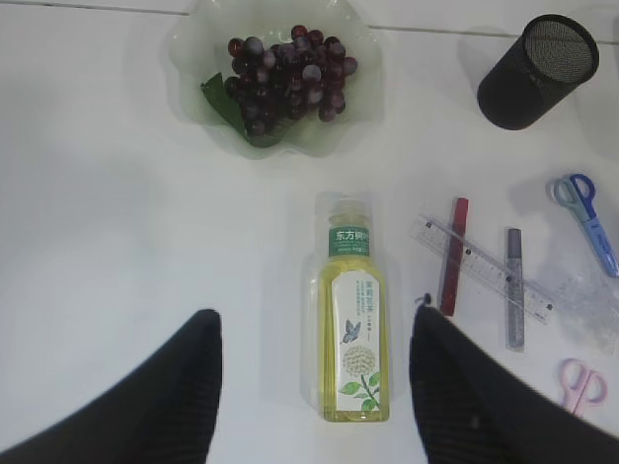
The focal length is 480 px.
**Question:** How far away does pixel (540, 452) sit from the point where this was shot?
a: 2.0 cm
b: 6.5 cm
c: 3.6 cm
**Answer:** b

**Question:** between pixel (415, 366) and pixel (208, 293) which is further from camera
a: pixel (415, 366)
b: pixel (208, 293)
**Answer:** b

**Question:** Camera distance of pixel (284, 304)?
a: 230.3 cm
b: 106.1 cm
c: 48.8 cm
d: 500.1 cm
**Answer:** c

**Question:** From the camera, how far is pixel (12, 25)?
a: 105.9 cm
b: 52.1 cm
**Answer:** b

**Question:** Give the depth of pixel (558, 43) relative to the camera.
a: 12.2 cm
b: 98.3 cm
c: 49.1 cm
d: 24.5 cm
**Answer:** c

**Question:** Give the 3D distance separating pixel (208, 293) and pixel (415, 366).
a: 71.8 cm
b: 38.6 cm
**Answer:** b

